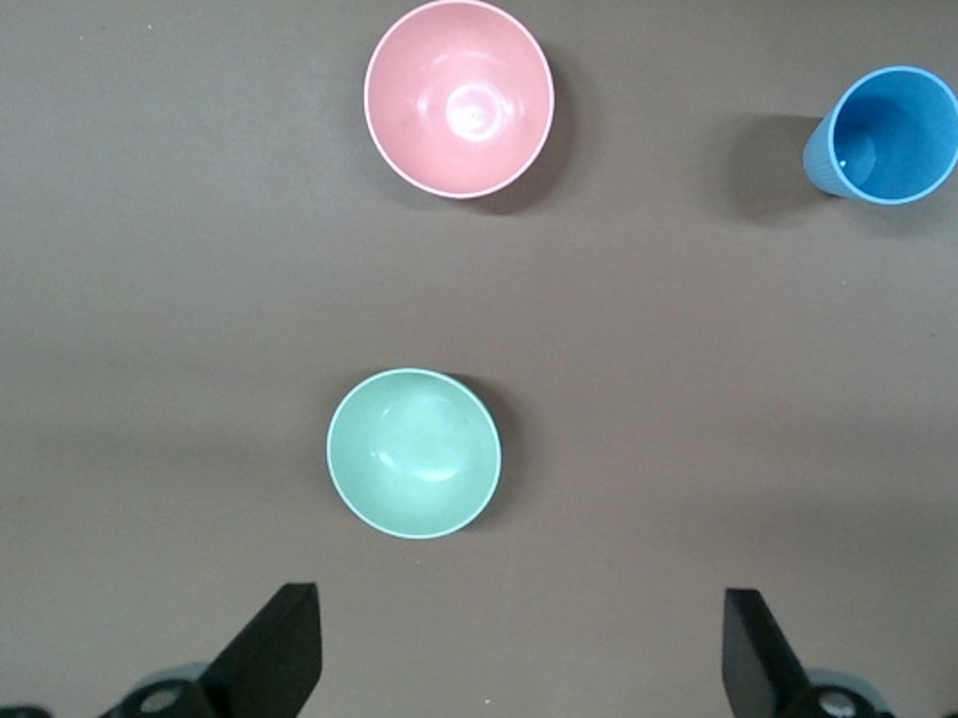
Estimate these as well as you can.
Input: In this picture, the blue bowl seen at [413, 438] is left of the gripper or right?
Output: With respect to the fingers, the blue bowl seen at [413, 438] is located on the left.
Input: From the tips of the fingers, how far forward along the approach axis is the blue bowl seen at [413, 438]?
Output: The remaining forward travel before the fingers are even with the blue bowl seen at [413, 438] is 41.1 centimetres.
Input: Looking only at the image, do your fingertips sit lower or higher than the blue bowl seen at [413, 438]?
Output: The fingertips are lower in the image.
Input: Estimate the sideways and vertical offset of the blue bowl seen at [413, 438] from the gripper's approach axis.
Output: The alignment correction needed for the blue bowl seen at [413, 438] in gripper coordinates is 12.0 centimetres to the left and 6.0 centimetres down.
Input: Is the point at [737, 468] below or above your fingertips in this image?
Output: The point at [737, 468] appears above the fingertips in the image.
